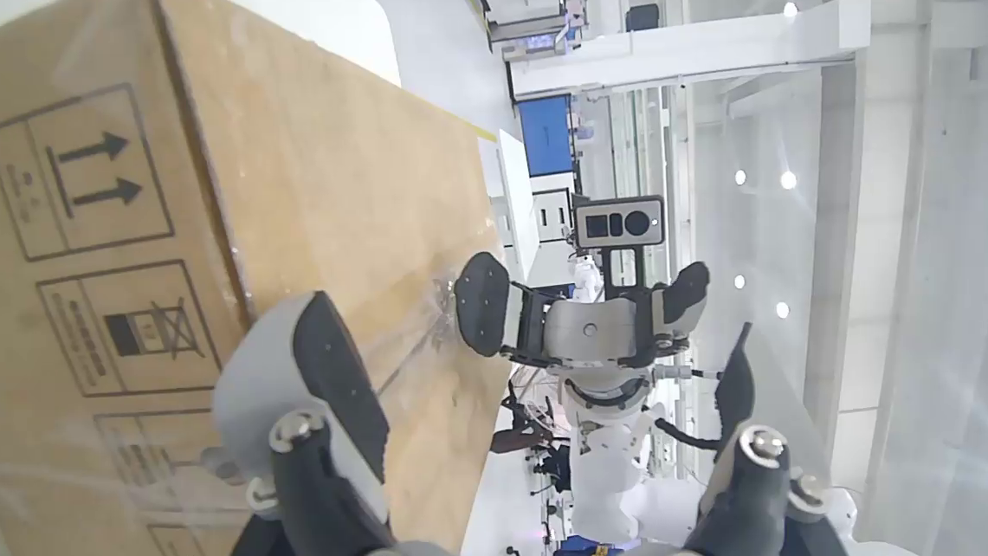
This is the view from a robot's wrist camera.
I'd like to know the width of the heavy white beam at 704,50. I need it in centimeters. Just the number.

61.2

